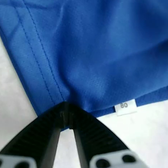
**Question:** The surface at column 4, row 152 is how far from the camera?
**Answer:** 0.077 meters

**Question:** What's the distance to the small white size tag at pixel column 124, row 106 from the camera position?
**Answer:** 0.116 meters

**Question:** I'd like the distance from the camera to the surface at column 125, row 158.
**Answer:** 0.074 meters

